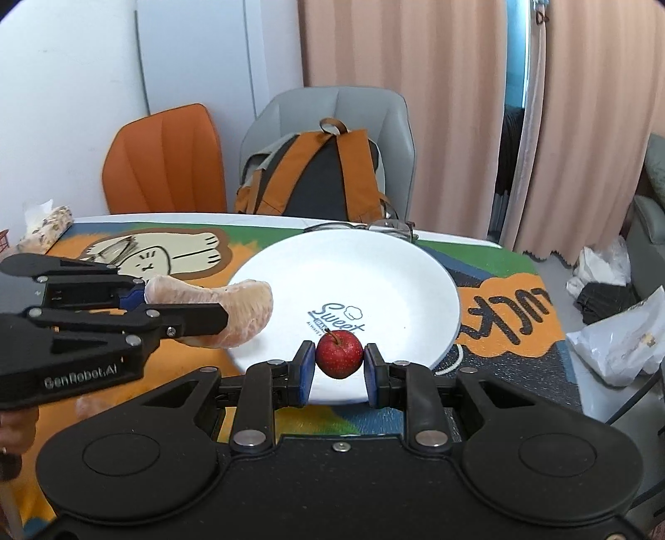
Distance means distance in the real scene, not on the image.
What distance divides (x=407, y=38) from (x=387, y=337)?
1317 millimetres

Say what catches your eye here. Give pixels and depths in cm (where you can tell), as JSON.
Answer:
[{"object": "orange chair", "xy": [162, 166], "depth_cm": 93.1}, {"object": "tissue pack", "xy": [46, 229]}, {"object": "stem", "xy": [335, 337], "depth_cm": 13.1}, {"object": "orange backpack", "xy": [328, 175], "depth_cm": 64.3}, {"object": "segment", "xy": [245, 310], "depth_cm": 18.4}]

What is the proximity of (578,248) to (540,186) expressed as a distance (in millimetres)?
488

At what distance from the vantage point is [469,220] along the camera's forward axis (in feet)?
4.845

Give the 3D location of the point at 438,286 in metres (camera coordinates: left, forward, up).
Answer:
(-0.088, 0.269, -0.011)

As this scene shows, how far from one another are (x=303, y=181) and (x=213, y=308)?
533 mm

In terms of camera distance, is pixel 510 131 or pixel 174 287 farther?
pixel 510 131

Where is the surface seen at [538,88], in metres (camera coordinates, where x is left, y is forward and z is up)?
(-0.849, 0.954, 0.805)

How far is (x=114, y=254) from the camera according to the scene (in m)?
0.400

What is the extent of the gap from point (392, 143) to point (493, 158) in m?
0.868

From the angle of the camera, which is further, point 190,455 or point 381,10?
point 381,10

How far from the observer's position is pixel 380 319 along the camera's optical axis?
10.93 inches

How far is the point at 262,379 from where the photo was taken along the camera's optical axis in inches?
3.36

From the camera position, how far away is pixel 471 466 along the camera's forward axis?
0.149ft

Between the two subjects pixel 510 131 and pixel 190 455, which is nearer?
pixel 190 455

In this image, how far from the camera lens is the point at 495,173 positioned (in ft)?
4.234

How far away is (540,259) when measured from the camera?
1.527 meters

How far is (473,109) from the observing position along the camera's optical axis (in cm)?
114.0
